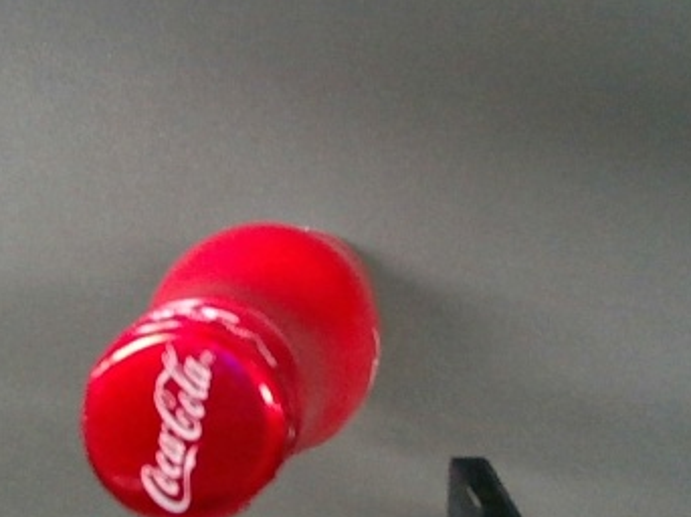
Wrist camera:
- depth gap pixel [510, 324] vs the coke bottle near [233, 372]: 18.5 cm.
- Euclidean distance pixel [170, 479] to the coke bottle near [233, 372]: 1.5 cm.
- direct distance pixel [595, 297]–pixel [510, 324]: 3.0 cm.
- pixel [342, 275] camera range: 18.8 cm.
